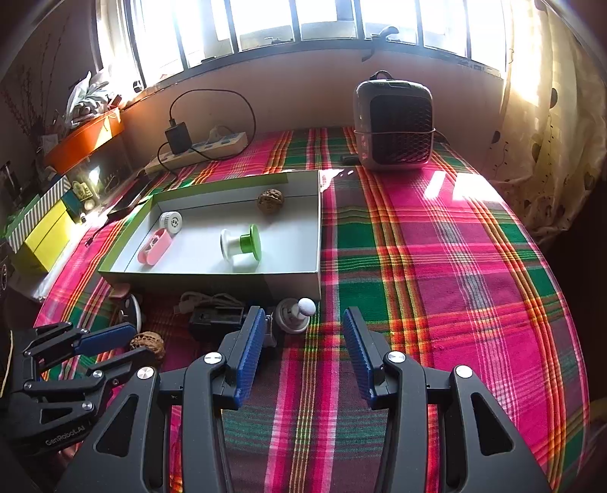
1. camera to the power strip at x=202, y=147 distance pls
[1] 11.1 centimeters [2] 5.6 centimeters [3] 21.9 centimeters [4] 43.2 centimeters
4
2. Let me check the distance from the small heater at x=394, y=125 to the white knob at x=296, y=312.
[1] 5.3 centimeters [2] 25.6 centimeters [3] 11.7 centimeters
2
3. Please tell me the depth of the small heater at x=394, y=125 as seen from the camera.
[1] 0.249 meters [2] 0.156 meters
1
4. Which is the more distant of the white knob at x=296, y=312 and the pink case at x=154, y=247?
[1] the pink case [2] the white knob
1
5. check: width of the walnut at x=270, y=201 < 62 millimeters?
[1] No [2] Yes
2
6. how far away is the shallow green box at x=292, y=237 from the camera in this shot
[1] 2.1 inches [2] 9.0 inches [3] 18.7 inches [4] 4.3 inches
2
